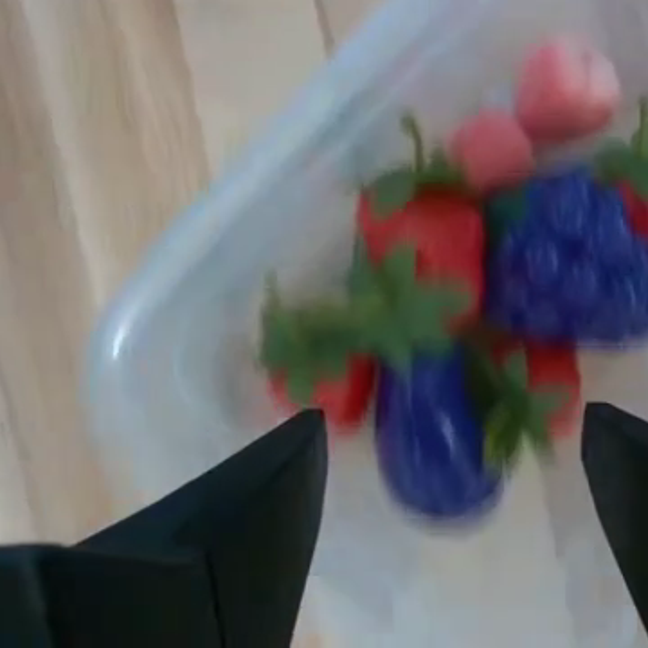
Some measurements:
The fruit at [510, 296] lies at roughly 0.152 m from the camera.
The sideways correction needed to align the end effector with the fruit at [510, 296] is 0.019 m to the right.
